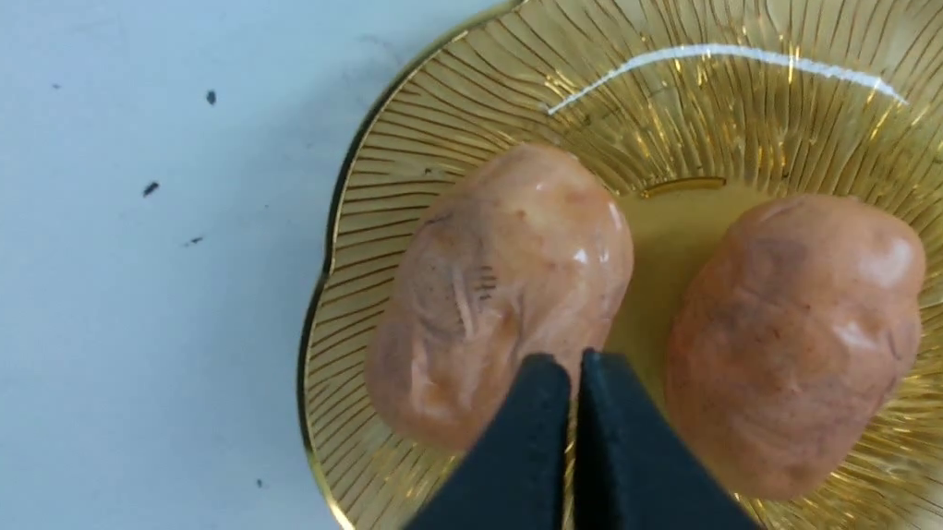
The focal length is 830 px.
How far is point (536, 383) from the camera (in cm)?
10.3
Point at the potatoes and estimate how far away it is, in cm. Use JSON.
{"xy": [506, 291], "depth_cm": 19.9}
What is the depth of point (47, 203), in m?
0.261
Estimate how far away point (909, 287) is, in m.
0.209
